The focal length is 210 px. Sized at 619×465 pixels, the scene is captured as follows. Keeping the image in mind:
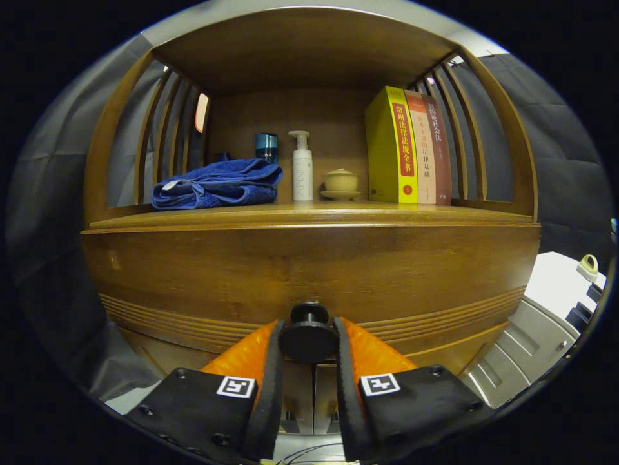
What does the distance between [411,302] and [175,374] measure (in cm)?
16.0

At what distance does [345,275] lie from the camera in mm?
136

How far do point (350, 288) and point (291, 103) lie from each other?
0.55 meters

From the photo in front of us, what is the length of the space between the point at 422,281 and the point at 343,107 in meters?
0.54

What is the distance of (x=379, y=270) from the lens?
13.5cm

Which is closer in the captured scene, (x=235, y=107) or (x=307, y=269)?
(x=307, y=269)

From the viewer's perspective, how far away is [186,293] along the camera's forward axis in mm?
139

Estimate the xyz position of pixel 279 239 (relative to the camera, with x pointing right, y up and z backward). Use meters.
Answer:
(-0.019, -0.005, -0.132)

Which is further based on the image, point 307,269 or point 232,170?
point 232,170

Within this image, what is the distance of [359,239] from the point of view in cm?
13.2

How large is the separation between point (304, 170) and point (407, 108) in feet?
0.89

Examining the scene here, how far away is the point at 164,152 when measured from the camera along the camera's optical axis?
0.31 m

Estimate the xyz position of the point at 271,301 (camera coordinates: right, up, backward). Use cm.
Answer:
(-2.7, -5.5, -13.9)

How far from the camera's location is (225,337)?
14.4 centimetres

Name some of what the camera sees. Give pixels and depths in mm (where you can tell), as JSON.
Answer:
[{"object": "blue cup", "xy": [266, 147], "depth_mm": 426}, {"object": "white pump bottle", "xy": [302, 168], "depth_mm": 449}, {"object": "folded blue towel", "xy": [216, 184], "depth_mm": 233}, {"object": "drawer", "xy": [310, 270], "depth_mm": 135}, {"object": "saucer", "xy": [341, 195], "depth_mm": 428}, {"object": "wooden cabinet", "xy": [113, 161]}]

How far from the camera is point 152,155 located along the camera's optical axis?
0.922ft

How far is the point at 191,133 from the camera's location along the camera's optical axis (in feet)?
1.24

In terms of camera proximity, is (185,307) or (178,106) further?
(178,106)
